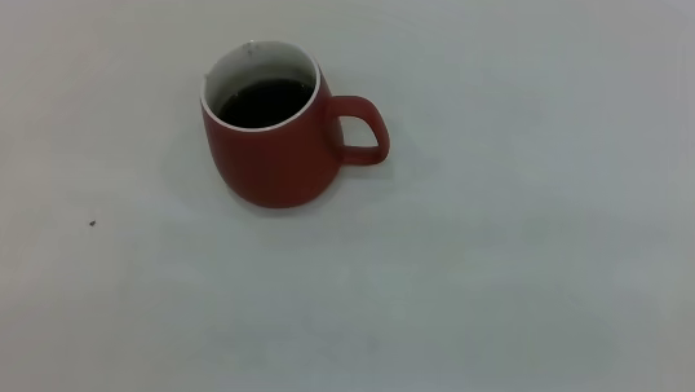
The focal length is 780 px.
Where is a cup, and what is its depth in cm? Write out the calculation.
Location: (274, 141)
Edge pixels: (245, 44), (325, 189)
Size in the image = √((325 − 245)² + (189 − 44)²) = 166 px
Physical size ≈ 11.5 cm
Depth = focal length × physical size / size in the image = 780 × 11.5 / 166 = 54.0 cm
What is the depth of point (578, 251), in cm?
54.4
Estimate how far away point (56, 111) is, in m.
0.622
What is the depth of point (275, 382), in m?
0.504
